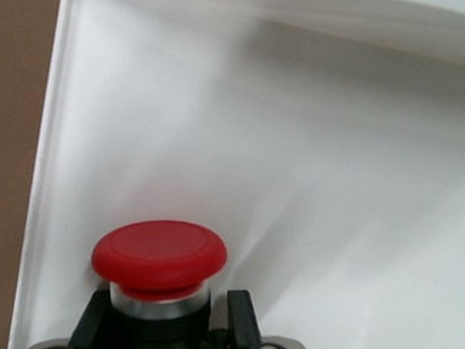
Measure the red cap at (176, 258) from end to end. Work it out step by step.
Real size ≈ 3.7 cm
Edge pixels: (92, 265), (226, 255)
Size in pixels = √((226 - 92)² + (265 - 255)²) = 134 px
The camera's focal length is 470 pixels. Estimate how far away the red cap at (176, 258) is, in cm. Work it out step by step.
Distance from the camera = focal length × real size / size in pixels = 470 × 3.7 / 134 = 13.0 cm
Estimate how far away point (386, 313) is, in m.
0.163
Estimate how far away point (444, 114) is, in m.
0.139
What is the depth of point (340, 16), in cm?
12.1
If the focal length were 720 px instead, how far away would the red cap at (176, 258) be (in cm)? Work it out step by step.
Distance from the camera = focal length × real size / size in pixels = 720 × 3.7 / 134 = 19.9 cm
